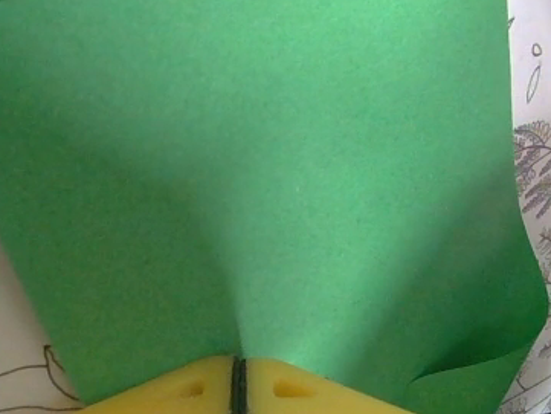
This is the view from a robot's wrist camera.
(1) What's the distance from my viewpoint to the surface at (312, 410)?
Solution: 7.5 centimetres
(2) Give me the range from the camera to the surface at (235, 257).
Solution: 8.6 centimetres
(3) How far off is the surface at (206, 373) from the surface at (16, 93)?
Solution: 4.6 centimetres
(4) What is the distance between the surface at (170, 268) and the surface at (235, 257), measured point to point?
Solution: 1.1 centimetres
(5) Who's closer to the camera, the surface at (16, 93) or the surface at (206, 373)?
Solution: the surface at (16, 93)
(6) What's the length of the vector from the surface at (406, 16) to the surface at (312, 410)?
Solution: 6.0 centimetres
